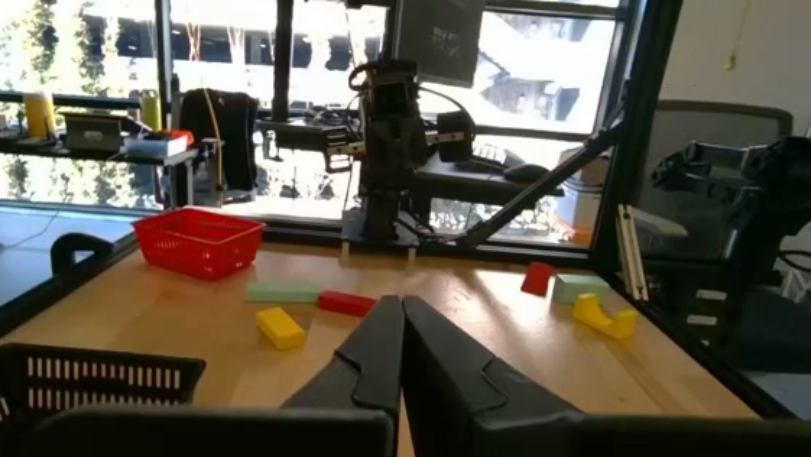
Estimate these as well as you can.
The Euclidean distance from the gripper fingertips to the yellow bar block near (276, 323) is 406 mm.
